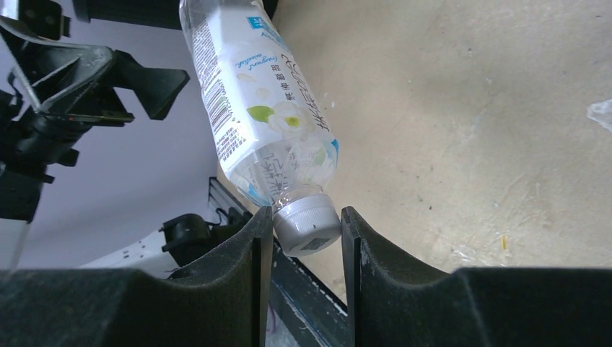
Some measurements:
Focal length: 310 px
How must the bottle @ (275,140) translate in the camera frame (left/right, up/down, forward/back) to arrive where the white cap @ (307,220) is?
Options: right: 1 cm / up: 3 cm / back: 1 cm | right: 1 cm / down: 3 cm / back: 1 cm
right: 1 cm / down: 3 cm / back: 1 cm
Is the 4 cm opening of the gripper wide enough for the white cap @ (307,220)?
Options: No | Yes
Yes
